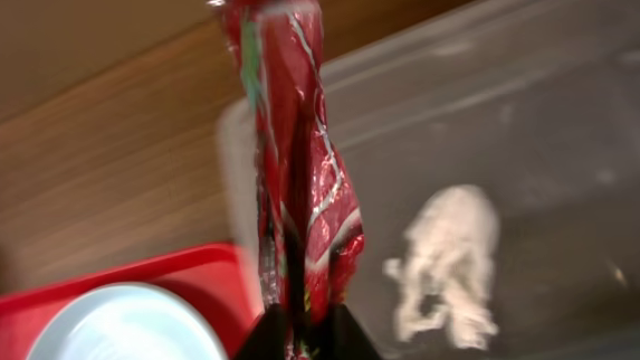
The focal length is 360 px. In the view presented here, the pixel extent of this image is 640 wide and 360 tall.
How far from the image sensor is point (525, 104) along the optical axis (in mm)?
271

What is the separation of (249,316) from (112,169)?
0.19 metres

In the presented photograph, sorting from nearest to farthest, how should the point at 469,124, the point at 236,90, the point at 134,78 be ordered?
the point at 469,124, the point at 236,90, the point at 134,78

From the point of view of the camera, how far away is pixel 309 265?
8.0 centimetres

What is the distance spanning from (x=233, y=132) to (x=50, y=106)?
0.21 m

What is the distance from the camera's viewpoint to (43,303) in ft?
0.99

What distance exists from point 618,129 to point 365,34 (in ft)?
0.65

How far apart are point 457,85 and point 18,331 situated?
0.42 meters

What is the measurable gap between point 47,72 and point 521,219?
1.403ft

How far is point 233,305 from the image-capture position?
275mm

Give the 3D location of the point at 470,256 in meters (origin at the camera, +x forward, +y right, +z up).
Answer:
(0.226, 0.093, -0.047)

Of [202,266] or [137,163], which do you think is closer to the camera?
[202,266]

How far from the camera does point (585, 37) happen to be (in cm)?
27.2

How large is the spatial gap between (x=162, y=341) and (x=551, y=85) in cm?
34.9

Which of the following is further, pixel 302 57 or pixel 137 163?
pixel 137 163

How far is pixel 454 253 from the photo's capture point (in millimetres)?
229

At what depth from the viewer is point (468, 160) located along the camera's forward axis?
269 millimetres

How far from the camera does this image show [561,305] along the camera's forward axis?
23.7cm

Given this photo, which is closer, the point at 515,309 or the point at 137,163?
the point at 515,309

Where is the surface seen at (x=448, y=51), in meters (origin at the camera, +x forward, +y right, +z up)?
(0.292, 0.102, 0.101)

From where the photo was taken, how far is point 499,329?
23.8 centimetres

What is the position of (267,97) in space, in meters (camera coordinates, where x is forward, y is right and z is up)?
(0.081, -0.012, 0.018)

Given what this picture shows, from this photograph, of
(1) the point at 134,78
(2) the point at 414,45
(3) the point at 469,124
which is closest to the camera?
(3) the point at 469,124
